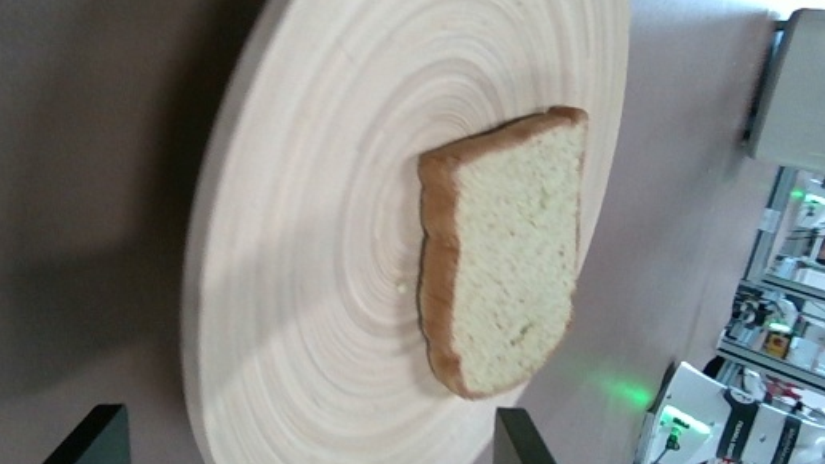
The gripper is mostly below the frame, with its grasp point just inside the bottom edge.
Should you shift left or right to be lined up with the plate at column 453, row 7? Right.
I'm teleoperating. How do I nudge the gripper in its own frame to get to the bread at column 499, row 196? Right by 8.3 cm, then up by 5.7 cm, then forward by 14.3 cm.
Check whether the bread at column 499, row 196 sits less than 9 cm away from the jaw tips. No.
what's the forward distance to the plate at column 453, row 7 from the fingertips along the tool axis Roughly 10.0 cm.
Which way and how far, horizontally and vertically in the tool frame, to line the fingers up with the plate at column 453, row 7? Right by 5.2 cm, then up by 13.6 cm.
